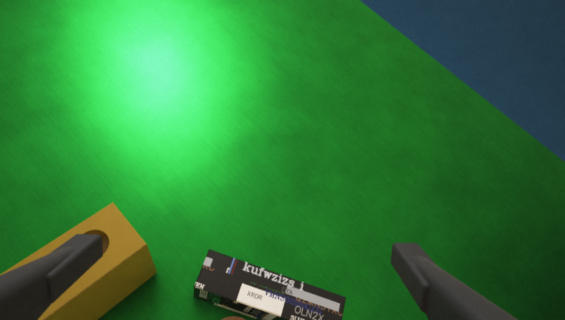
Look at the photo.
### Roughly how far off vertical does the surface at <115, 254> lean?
90°.

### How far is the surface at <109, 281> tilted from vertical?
0°.

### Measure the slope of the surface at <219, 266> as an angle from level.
0°.

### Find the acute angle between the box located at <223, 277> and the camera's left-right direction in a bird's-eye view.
16°.

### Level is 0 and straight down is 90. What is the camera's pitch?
58°.

